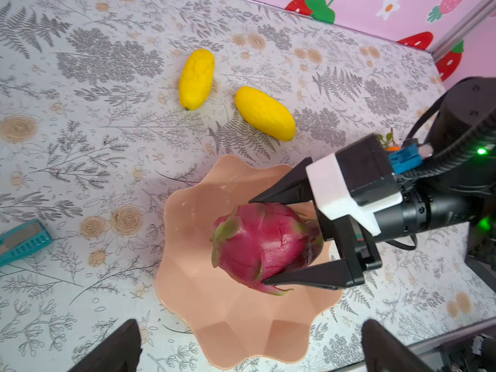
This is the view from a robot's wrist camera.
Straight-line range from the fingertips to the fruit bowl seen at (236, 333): 8.8 inches.
